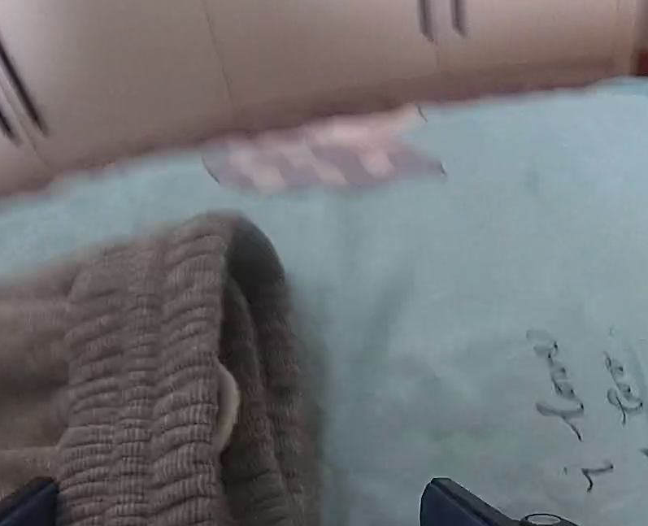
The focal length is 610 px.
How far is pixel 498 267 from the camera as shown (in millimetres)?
297

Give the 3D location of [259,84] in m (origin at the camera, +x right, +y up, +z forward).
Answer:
(-0.127, 0.378, 1.239)

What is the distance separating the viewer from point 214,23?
44.20 inches

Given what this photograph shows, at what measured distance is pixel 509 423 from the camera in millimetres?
231

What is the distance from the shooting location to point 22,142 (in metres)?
1.216

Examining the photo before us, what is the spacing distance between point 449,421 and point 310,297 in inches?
3.90

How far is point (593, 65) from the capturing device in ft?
4.256

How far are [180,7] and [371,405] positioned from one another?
1050mm

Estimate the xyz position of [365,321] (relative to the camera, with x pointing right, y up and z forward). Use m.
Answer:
(0.019, -0.027, 0.282)

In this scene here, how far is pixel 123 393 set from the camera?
14.5 centimetres

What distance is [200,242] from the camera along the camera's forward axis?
0.168 m

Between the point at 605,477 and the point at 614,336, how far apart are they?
6.9 centimetres

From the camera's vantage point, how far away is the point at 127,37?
3.634 ft

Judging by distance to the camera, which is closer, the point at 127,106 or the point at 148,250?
the point at 148,250

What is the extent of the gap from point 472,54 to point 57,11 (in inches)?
33.78

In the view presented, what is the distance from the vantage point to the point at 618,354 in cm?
24.5

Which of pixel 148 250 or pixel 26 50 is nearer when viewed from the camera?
pixel 148 250

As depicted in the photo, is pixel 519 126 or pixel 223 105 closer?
pixel 519 126

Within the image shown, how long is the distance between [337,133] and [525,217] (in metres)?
0.165

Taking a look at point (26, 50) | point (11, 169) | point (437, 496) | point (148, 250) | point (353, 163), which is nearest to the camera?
point (437, 496)

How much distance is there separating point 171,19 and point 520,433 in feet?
3.585

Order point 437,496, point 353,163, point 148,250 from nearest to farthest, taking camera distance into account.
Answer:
point 437,496, point 148,250, point 353,163

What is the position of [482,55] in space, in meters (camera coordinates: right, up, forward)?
(0.355, 0.460, 1.253)
